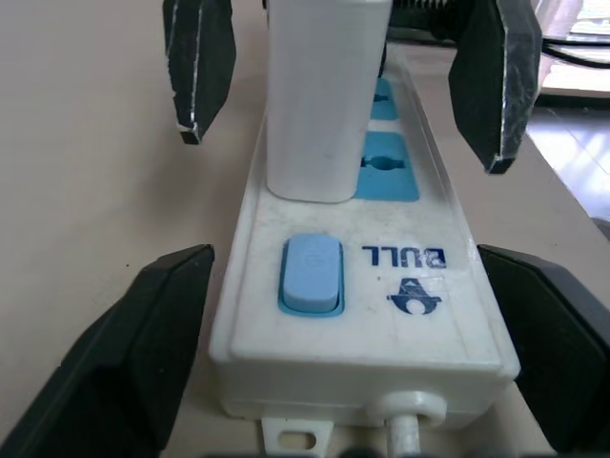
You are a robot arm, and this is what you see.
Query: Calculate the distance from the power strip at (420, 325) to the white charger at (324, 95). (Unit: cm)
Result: 5.2 centimeters.
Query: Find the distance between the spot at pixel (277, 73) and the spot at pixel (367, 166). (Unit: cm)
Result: 4.1 centimeters.
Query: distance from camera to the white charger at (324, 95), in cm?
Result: 8.1 centimeters.
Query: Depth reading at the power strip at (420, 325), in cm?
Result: 7.4 centimeters.
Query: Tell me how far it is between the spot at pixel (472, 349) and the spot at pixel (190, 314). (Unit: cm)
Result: 5.9 centimeters.
